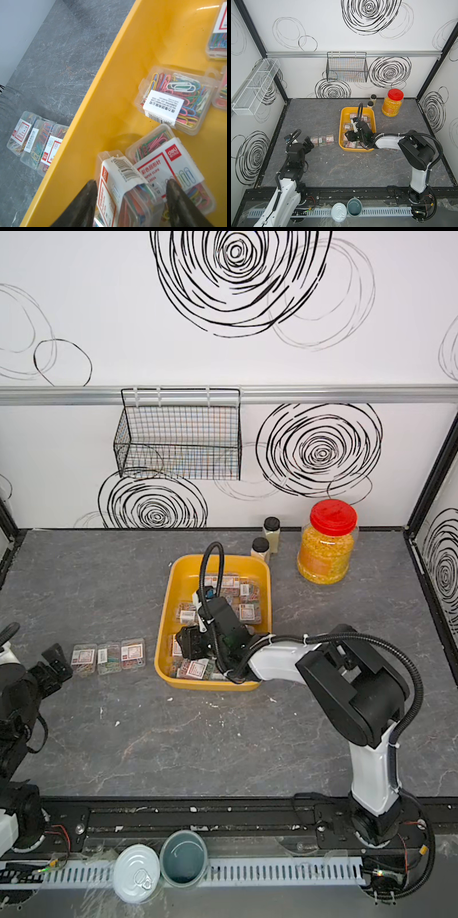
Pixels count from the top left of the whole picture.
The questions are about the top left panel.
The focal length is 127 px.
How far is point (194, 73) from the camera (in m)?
0.144
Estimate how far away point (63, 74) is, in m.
0.274
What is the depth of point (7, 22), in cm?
41.1
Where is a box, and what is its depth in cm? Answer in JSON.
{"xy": [176, 100], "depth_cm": 12.0}
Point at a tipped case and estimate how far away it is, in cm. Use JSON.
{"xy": [123, 188], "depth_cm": 9.2}
